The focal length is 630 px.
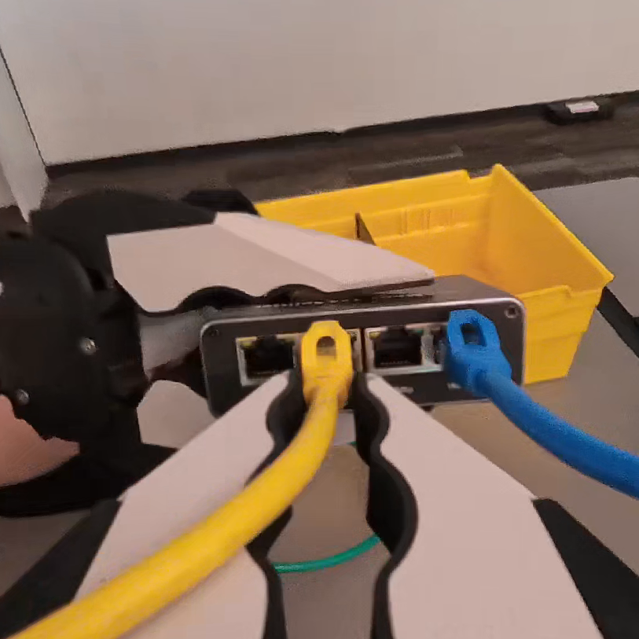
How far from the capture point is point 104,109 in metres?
2.825

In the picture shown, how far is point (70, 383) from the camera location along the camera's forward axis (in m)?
0.225

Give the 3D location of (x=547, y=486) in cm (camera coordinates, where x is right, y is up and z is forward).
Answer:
(16.6, -12.4, 43.6)

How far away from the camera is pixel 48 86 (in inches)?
108.59

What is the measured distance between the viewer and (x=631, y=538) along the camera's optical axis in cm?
39.5

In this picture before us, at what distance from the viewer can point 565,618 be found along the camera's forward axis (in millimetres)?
70

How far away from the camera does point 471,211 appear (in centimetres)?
64.6

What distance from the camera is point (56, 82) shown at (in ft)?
9.030

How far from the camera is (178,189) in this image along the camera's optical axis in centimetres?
270.7

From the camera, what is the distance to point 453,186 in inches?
24.89
